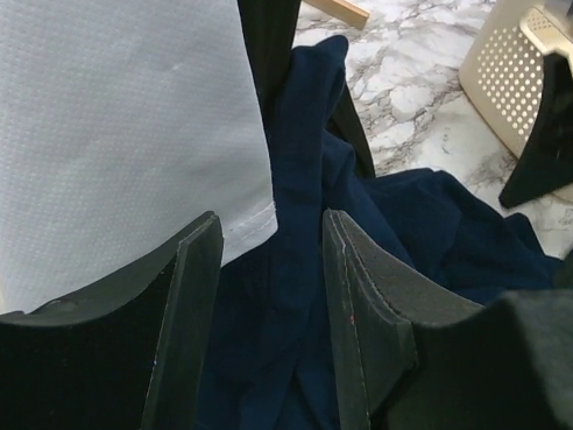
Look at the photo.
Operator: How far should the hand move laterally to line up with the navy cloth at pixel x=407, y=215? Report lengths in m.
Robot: right 0.103
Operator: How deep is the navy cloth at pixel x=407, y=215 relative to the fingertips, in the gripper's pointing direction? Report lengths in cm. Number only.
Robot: 13.0
